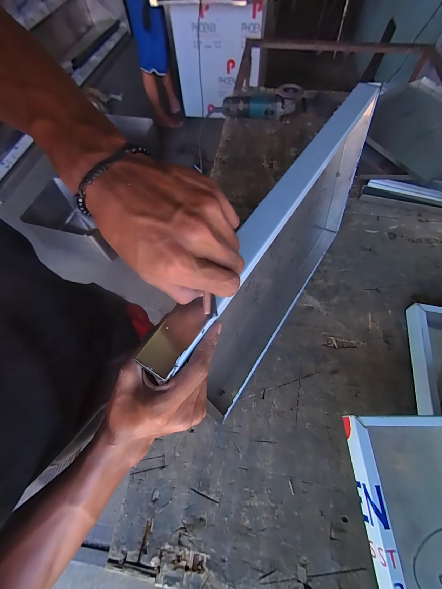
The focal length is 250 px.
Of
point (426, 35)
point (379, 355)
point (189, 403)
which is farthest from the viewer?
point (426, 35)

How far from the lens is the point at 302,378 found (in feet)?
1.71

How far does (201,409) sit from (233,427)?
0.29 m

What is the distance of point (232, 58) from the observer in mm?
1897

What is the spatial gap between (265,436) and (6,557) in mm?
374

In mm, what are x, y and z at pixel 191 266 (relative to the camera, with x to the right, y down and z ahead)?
(-20, -19, 166)

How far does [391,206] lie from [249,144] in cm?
50.2

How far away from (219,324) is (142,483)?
1.290ft

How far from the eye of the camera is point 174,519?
0.41 metres

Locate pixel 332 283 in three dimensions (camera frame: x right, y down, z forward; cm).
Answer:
(28.2, -2.9, 62.6)

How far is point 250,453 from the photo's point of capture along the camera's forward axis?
46.0cm

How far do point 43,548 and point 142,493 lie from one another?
232 millimetres

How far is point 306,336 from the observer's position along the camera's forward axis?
563 millimetres

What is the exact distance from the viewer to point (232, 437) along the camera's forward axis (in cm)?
47.3

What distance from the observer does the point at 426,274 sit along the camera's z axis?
634 millimetres

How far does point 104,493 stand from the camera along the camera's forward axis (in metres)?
0.25

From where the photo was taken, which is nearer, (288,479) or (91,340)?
(91,340)

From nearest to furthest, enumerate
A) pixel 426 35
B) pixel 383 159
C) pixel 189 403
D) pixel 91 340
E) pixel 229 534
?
pixel 189 403 < pixel 91 340 < pixel 229 534 < pixel 383 159 < pixel 426 35

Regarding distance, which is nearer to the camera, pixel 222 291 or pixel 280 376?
pixel 222 291

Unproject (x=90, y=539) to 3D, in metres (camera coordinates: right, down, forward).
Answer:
(-0.532, 0.995, 1.006)

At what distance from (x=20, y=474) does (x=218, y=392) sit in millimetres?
322

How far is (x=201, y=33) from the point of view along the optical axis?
71.92 inches

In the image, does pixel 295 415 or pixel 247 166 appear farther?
pixel 247 166
